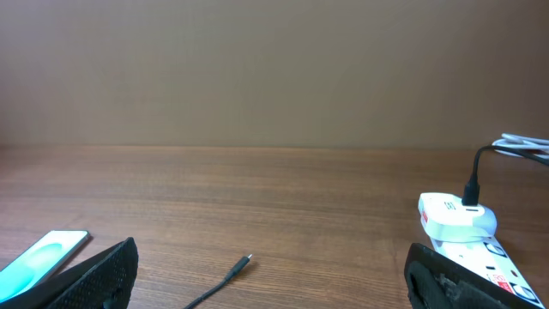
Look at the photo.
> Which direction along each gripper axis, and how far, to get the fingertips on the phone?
29.8 centimeters to the left, 20.2 centimeters down, 19.8 centimeters forward
